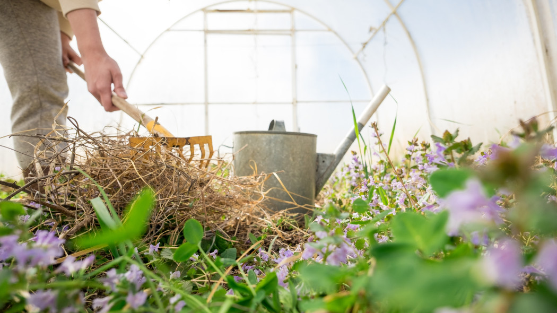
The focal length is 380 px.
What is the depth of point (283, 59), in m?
3.873
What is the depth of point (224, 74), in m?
3.795
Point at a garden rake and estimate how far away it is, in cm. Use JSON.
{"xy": [157, 131], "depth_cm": 86.8}
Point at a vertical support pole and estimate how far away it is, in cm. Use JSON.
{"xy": [205, 69], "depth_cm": 377.1}
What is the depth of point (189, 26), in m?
3.704
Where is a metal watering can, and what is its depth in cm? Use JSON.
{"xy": [293, 159], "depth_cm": 108.5}
